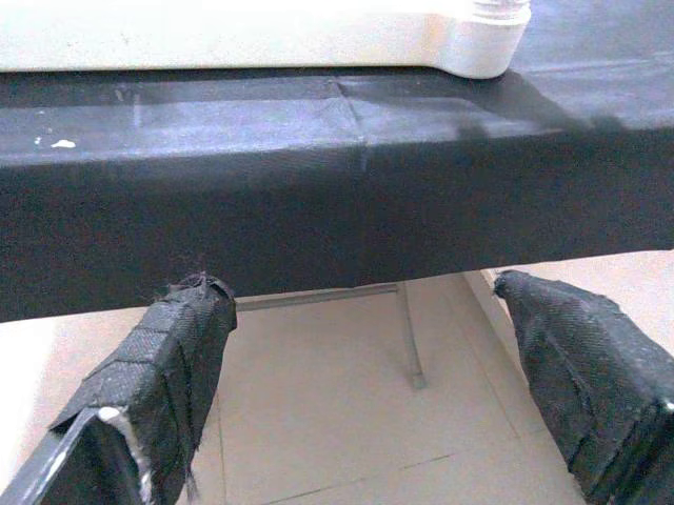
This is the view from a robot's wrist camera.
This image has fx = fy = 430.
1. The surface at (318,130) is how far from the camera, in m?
Depth: 0.202 m.
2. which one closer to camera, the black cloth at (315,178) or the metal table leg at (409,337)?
The closer one is the black cloth.
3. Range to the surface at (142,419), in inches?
About 2.5 in.
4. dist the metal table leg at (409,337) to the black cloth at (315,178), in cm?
Roughly 72.6 cm in a straight line.
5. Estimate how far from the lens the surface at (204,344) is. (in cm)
Around 8.3 cm.
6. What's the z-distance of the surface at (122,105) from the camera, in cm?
20.7 cm, roughly.
